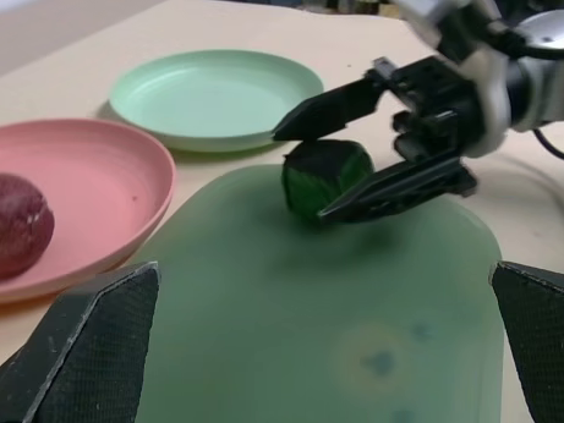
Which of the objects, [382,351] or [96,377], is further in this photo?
[382,351]

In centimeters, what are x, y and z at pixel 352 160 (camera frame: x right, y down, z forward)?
(4.1, -3.0, 28.6)

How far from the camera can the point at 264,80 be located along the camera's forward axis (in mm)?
498

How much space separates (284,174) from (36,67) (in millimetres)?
400

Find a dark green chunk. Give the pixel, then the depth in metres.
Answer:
[321, 180], 0.283 metres

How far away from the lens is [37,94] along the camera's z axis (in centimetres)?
49.1

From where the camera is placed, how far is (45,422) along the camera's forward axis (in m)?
0.056

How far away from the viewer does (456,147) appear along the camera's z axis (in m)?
0.281

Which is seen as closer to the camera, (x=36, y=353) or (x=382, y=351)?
(x=36, y=353)

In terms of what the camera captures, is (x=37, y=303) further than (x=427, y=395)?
Yes

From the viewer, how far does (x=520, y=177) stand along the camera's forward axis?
364 millimetres

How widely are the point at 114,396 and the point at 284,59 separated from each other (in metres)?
0.470

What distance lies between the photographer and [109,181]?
13.82 inches

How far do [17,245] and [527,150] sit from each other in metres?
0.378

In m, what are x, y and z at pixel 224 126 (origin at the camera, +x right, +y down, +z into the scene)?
(-0.049, -0.072, 0.418)

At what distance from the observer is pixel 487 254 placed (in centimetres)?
29.0

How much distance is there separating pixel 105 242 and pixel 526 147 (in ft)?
1.103

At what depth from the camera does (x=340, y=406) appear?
0.687 ft
